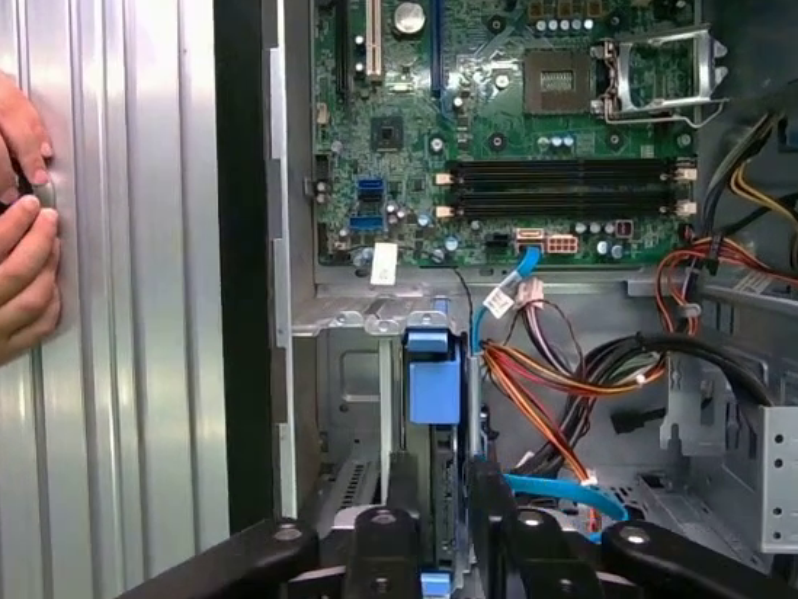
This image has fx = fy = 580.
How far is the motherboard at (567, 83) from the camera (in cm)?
35.7
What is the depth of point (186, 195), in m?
0.407
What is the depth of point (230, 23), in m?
0.223
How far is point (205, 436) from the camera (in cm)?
41.5
